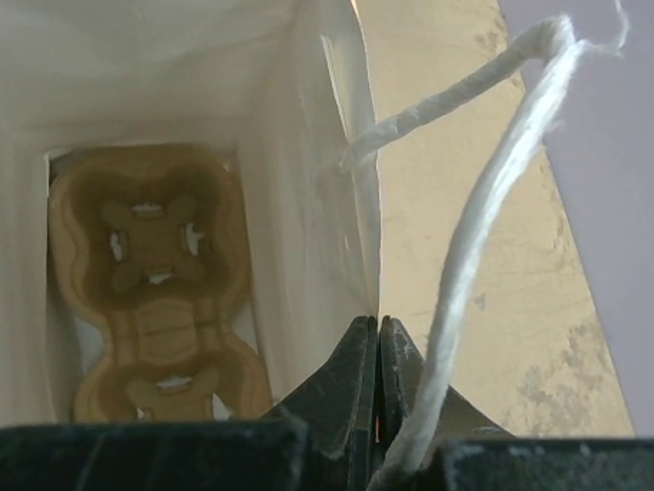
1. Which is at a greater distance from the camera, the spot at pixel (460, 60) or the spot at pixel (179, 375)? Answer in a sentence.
The spot at pixel (460, 60) sits farther back.
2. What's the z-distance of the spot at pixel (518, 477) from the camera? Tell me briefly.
3.0 centimetres from the camera.
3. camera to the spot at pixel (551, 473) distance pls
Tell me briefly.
3.0 centimetres, roughly.
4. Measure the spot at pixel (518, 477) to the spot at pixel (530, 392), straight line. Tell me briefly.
About 59.0 centimetres, straight-line.
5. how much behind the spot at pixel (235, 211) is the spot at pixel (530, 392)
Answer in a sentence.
Depth difference is 22.2 centimetres.
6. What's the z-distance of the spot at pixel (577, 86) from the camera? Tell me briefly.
Approximately 58.1 centimetres.
